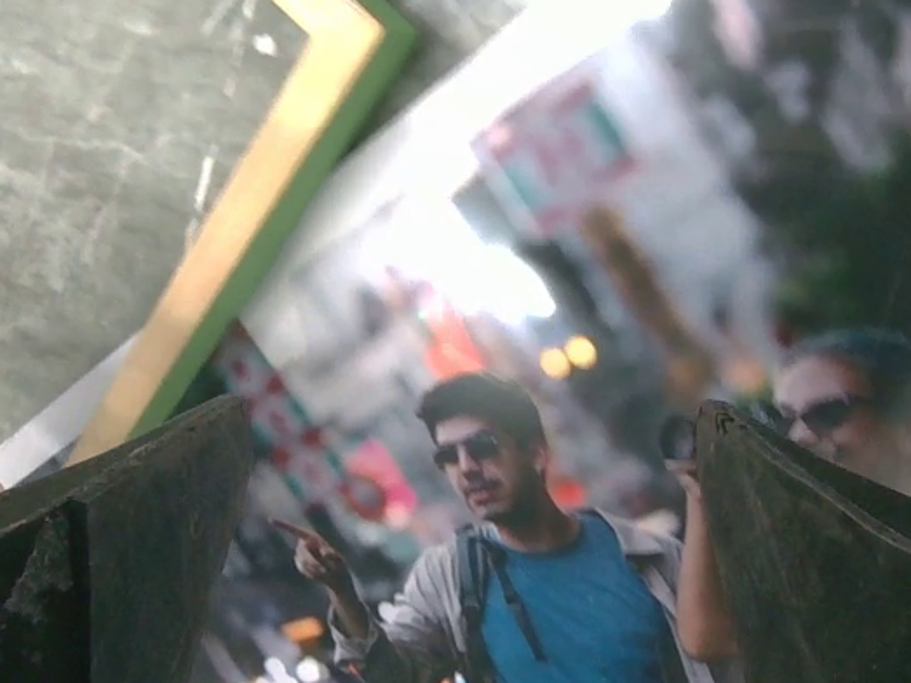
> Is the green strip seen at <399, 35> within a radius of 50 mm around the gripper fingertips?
no
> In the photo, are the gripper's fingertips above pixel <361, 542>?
yes
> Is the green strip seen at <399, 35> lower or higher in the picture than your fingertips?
higher
